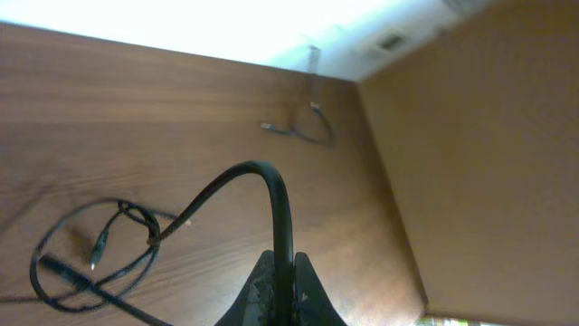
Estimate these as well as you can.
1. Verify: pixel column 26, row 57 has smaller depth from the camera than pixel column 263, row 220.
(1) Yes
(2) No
1
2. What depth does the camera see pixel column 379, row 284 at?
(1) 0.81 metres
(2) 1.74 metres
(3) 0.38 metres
1
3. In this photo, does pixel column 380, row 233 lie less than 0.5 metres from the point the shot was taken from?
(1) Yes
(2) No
2
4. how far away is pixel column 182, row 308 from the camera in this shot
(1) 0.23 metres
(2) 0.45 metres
2
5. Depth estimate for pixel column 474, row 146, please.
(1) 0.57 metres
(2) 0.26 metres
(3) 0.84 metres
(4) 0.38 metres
3
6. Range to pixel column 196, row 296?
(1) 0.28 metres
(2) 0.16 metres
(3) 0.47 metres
3
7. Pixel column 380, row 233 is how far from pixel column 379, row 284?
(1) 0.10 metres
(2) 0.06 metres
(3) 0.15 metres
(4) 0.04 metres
3
